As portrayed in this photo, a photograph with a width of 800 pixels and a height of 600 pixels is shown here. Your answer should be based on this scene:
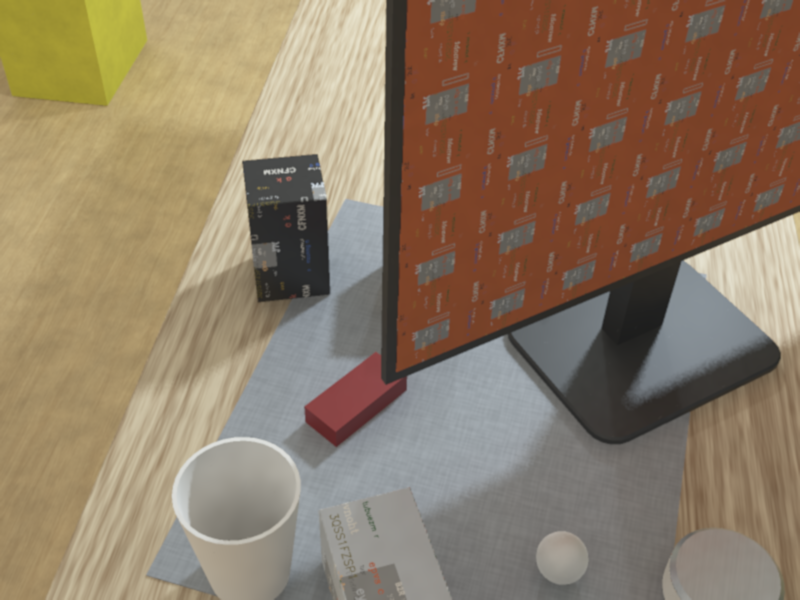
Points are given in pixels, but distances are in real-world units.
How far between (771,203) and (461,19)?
444 millimetres

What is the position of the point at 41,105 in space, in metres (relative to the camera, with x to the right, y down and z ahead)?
(-0.811, -0.440, 2.283)

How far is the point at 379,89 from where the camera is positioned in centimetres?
126.5

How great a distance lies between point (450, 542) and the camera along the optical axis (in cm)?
81.0

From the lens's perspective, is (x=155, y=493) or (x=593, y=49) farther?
(x=155, y=493)

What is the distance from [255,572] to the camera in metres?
0.72

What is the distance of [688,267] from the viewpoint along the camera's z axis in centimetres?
103.0

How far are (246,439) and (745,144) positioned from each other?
46.3 cm

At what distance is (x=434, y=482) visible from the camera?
2.789ft

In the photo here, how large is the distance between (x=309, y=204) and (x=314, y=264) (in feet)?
0.25

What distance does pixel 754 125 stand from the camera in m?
0.81

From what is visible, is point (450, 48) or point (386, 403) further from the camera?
point (386, 403)

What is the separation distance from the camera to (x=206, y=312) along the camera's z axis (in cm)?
98.6

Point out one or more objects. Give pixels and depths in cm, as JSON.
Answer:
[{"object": "cup", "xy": [240, 508], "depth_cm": 78.2}, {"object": "ball", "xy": [562, 558], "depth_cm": 76.0}]

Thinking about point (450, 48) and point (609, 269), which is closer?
point (450, 48)

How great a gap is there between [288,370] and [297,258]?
0.356 ft

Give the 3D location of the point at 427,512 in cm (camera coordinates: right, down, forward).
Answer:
(2.3, 17.5, 82.9)

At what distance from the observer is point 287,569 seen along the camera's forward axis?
2.492 ft
